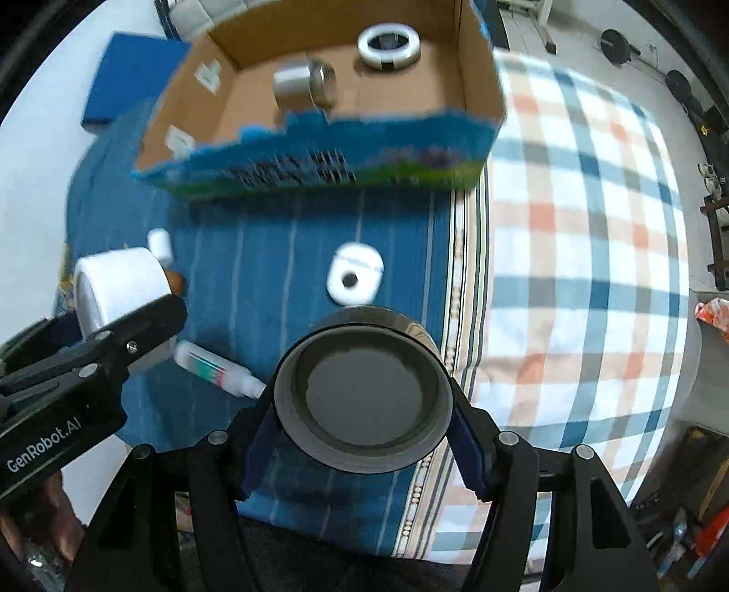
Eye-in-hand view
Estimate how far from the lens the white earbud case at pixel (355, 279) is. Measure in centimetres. 26.2 cm.
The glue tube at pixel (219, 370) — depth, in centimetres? 28.3 cm.
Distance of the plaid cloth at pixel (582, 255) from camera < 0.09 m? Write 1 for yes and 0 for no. 0
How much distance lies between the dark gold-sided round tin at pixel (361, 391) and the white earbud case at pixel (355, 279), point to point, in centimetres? 17.7 cm.
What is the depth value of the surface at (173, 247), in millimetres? 324 mm.
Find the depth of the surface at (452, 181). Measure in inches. 8.6 in.
